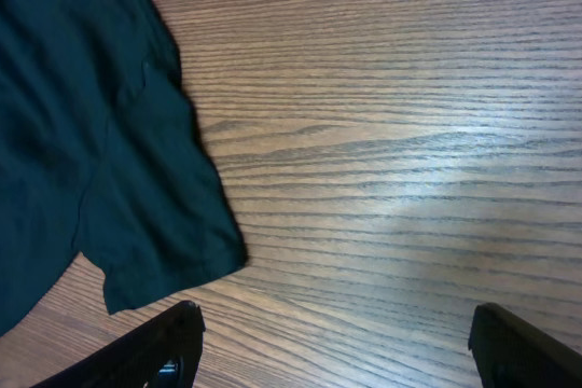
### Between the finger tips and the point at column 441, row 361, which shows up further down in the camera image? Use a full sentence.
In the camera image, the point at column 441, row 361 appears further down.

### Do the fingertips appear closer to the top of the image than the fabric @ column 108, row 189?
No.

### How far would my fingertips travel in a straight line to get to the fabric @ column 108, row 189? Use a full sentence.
Distance from the claw tips to the fabric @ column 108, row 189 is estimated at 28.4 cm.

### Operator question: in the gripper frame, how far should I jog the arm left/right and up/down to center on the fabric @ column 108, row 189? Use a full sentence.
The alignment correction needed for the fabric @ column 108, row 189 in gripper coordinates is 19.7 cm to the left and 5.0 cm down.

